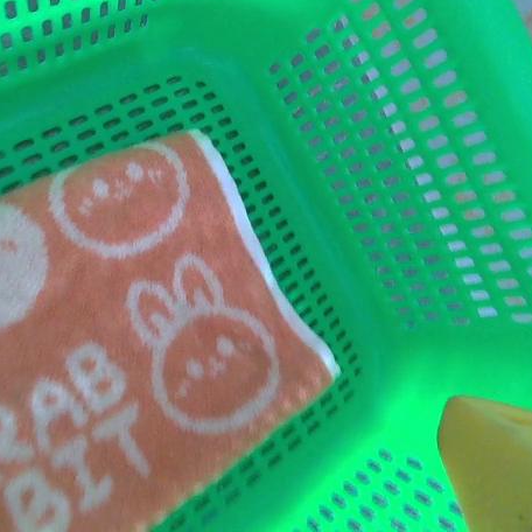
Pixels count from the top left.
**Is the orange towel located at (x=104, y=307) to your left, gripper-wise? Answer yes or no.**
yes

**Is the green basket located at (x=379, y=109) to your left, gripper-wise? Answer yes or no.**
no

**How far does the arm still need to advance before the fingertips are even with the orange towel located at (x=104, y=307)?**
approx. 6.8 centimetres

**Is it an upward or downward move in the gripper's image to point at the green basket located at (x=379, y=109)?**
up

